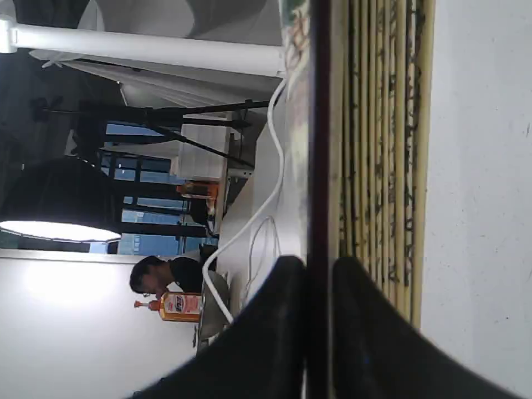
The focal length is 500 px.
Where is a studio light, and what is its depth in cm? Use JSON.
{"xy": [56, 229], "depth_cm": 346.0}
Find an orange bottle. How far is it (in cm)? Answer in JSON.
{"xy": [179, 306], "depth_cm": 177.9}
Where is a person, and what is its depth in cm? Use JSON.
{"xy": [150, 275], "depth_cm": 304.3}
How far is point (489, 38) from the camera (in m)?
0.24
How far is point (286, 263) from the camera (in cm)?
11.1
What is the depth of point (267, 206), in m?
0.88
